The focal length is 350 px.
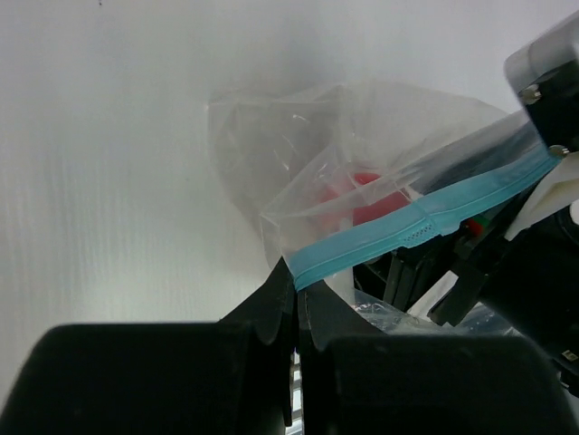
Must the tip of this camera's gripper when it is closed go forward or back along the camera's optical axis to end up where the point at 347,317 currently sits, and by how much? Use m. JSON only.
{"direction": "back", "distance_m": 0.067}

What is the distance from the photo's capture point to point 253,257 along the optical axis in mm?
285

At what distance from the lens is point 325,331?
2.85 inches

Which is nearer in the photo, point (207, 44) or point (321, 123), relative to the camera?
point (207, 44)

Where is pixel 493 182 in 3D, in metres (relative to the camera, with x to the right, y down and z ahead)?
(0.078, -0.014, 0.137)

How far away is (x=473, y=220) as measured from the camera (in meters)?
0.15

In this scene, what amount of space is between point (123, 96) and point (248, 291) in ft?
0.55

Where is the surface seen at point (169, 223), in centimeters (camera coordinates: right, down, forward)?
(-8.8, 0.4, 24.9)

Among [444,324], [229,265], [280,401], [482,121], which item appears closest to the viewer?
[280,401]

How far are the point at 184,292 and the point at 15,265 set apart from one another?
0.10 m

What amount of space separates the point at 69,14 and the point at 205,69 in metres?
0.08

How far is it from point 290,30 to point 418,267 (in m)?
0.22

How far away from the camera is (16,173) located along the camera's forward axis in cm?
20.2

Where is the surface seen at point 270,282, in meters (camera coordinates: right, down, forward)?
(-0.007, 0.020, 0.109)

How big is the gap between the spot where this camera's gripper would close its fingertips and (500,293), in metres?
0.10

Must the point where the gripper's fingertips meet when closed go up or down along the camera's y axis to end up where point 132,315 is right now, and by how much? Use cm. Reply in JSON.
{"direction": "down", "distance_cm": 4.9}

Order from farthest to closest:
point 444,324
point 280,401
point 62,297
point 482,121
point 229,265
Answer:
point 482,121
point 229,265
point 62,297
point 444,324
point 280,401

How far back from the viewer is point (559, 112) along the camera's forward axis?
11.1 cm

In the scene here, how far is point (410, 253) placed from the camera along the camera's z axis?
0.490 ft

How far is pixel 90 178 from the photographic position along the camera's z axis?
22.1 cm

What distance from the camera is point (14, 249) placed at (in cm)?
20.6

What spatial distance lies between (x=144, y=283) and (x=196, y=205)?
0.07 metres

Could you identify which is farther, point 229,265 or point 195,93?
point 229,265

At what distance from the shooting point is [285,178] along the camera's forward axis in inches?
11.38

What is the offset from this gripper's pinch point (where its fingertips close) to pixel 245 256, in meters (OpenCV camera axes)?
(-0.040, 0.011, 0.132)

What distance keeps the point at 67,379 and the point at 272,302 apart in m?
0.06

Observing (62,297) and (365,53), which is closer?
(62,297)
